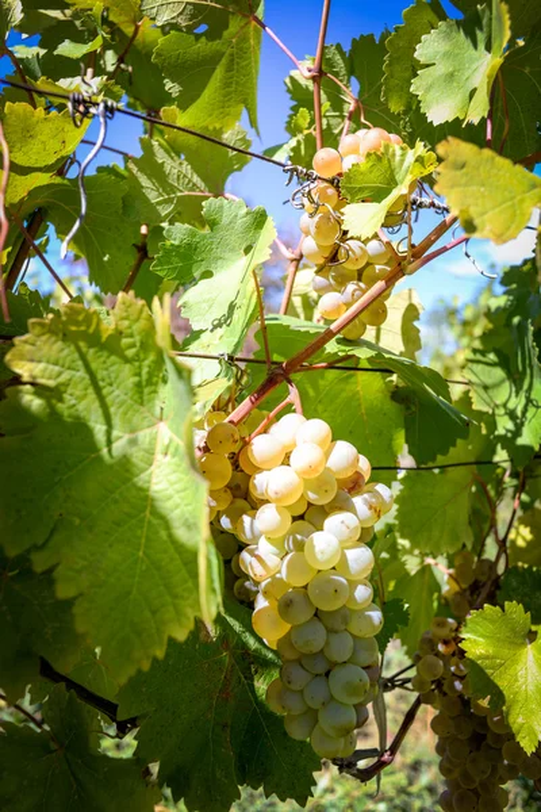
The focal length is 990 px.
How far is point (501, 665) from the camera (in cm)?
53.3
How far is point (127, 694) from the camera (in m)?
0.476
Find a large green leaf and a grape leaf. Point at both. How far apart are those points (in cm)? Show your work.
Large green leaf: at (213, 73), depth ≈ 61.9 cm
Grape leaf: at (98, 223), depth ≈ 60.4 cm
Gap in the image plane ≈ 11.9 cm
Depth gap = 61.9 − 60.4 = 1.5 cm
Total distance = √(gap in the image plane² + depth gap²) = √(11.9² + 1.5²) = 12.0 cm
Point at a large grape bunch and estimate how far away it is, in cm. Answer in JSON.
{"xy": [303, 567], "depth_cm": 45.4}
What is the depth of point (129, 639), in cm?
40.1
